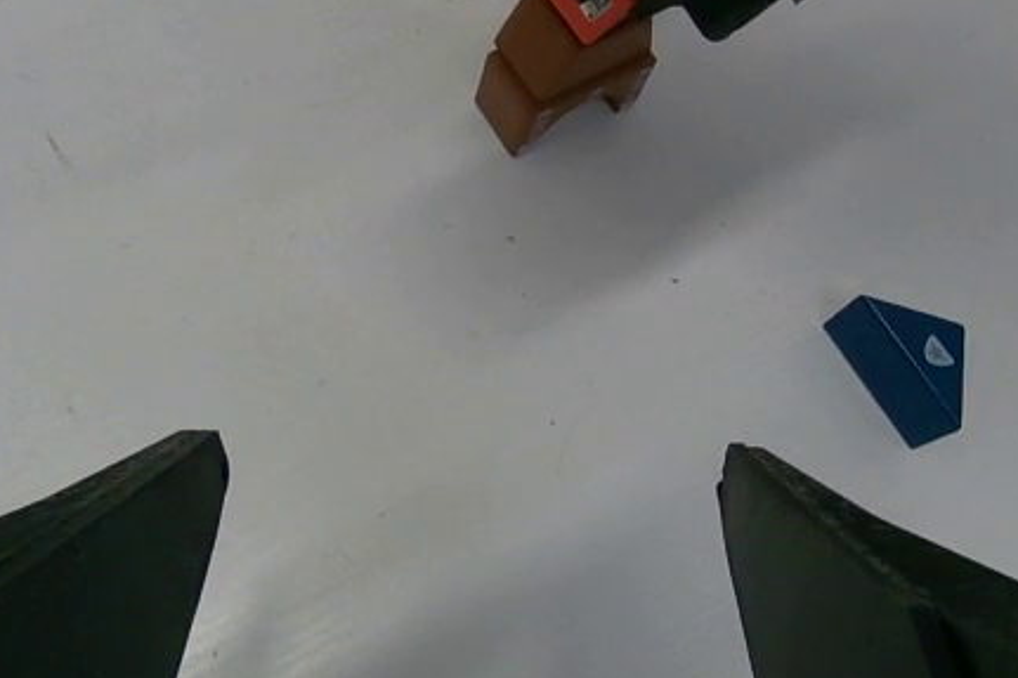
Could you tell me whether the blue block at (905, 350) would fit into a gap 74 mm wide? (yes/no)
Yes.
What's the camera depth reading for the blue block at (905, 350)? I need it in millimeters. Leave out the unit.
324
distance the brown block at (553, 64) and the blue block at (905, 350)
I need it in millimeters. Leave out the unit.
158
